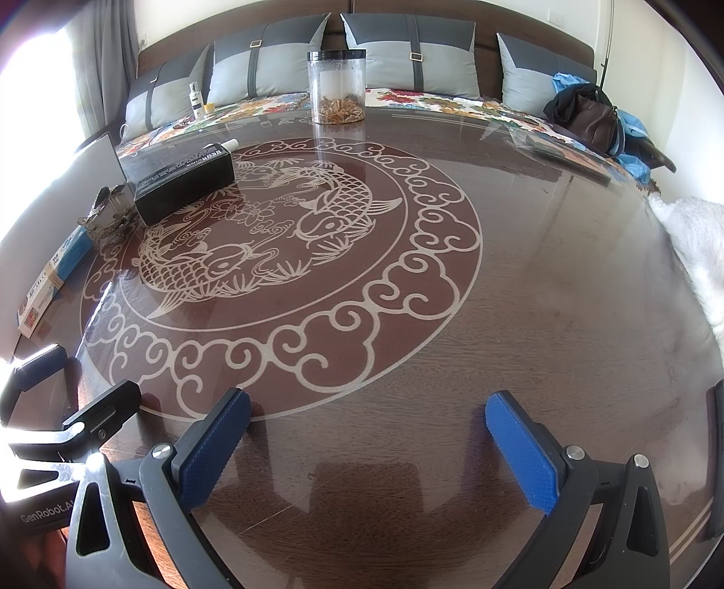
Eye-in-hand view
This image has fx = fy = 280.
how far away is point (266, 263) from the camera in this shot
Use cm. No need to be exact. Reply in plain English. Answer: The camera is separated from point (266, 263) by 16 centimetres.
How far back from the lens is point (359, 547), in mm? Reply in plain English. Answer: The range from the camera to point (359, 547) is 78 millimetres.
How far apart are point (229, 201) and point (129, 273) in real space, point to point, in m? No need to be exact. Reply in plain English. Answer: Measured point to point, point (229, 201) and point (129, 273) are 0.11 metres apart.
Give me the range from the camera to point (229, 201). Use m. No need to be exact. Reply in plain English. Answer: The range from the camera to point (229, 201) is 0.21 metres.
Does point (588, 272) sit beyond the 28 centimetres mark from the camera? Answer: No.
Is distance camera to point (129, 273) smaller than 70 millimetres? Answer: No.
